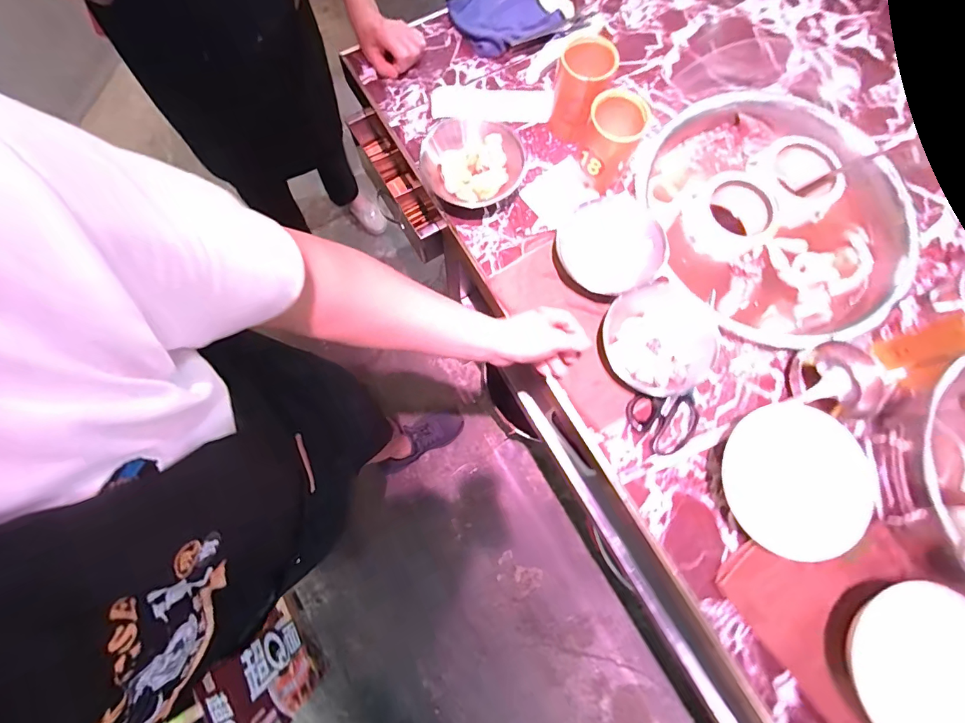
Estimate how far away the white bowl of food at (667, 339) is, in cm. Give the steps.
Opposite edges: (600, 337), (720, 337)
Real size ~ 16.6 cm
Apparent size = 720 - 600 = 120 px
Focal length ~ 440 px
Distance = focal length * real size / apparent size = 440 * 16.6 / 120 = 60.9 cm
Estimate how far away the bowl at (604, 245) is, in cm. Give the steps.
Opposite edges: (561, 268), (659, 224)
Real size ~ 15.5 cm
Apparent size = sqrt((659 - 561)**2 + (268 - 224)**2) = 107 px
Distance = focal length * real size / apparent size = 440 * 15.5 / 107 = 63.7 cm
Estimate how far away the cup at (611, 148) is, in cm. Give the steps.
Opposite edges: (643, 99), (593, 188)
Real size ~ 14.8 cm
Apparent size = sqrt((643 - 593)**2 + (188 - 99)**2) = 102 px
Distance = focal length * real size / apparent size = 440 * 14.8 / 102 = 63.8 cm
